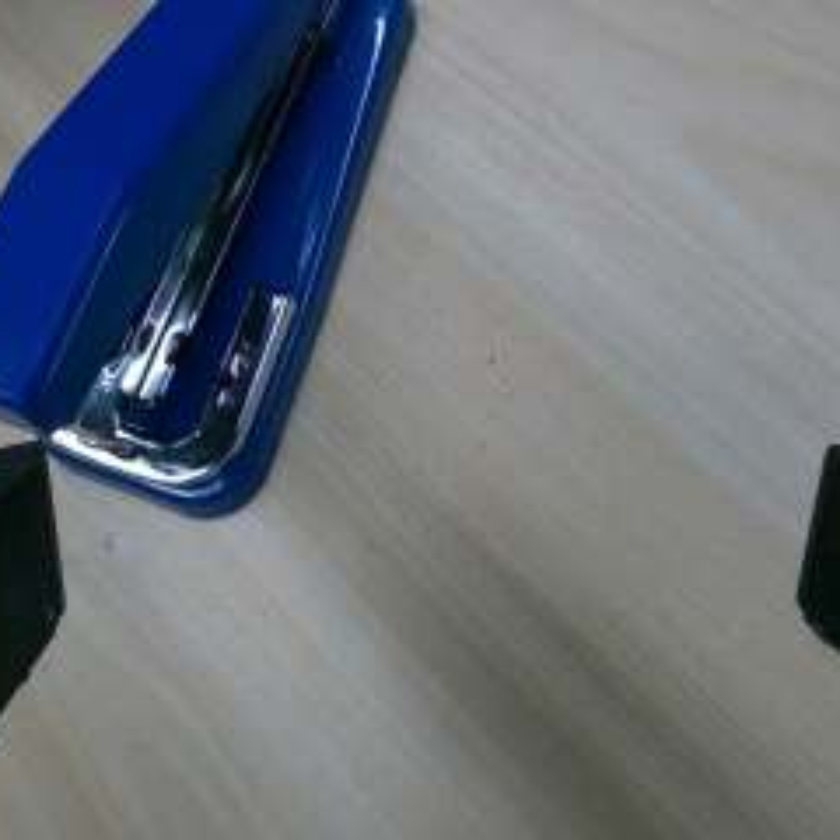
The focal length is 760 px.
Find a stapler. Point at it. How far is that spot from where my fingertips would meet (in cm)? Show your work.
Where the fingertips would meet: at (418, 478), depth ≈ 11.2 cm
Stapler: at (134, 390), depth ≈ 16.2 cm
Forward = object depth - fingertip depth = 16.2 - 11.2 = 5.0 cm
Right of the fingertips ≈ -5.6 cm
Down from the fingertips ≈ -1.5 cm
Distance = √(forward² + right² + down²) = √(5.0² + (-5.6)² + (-1.5)²) = 7.7 cm
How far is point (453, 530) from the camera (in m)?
0.157
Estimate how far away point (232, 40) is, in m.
0.139
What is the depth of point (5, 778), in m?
0.164
